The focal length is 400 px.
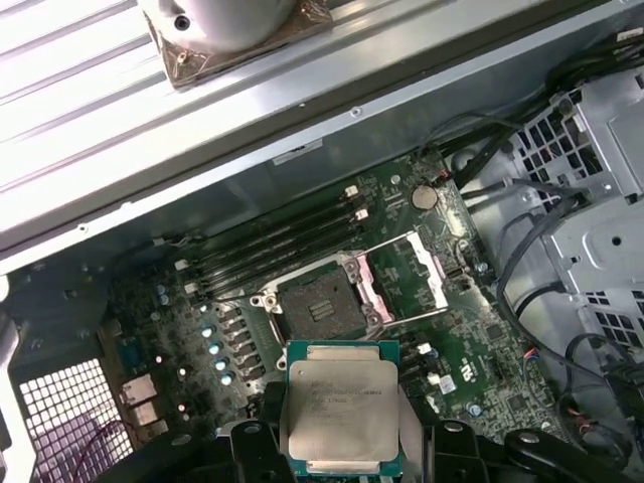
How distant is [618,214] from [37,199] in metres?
0.46

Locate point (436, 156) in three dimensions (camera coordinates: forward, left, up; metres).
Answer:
(0.332, -0.097, 0.075)

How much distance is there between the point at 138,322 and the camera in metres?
0.33

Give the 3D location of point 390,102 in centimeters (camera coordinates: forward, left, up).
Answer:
(18.6, -3.3, 6.7)

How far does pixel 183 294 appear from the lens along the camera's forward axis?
0.33 m

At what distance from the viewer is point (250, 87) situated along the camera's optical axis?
1.200ft

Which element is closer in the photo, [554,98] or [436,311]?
[554,98]

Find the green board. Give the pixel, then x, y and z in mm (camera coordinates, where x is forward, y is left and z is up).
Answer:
(473, 352), at (321, -124, -86)

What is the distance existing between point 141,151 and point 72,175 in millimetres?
67

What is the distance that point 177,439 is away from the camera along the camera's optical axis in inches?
4.18

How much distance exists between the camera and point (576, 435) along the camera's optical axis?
1.012 ft

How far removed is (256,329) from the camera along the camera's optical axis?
32.5 cm

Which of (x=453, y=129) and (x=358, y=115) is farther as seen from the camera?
(x=453, y=129)

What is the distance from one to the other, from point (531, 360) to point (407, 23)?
1.023ft

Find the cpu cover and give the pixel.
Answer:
(432, 269)

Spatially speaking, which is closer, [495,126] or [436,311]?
[436,311]

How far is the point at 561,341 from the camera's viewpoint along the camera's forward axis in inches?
13.10

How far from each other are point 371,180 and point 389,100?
0.15 m

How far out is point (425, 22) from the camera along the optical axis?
0.36 m
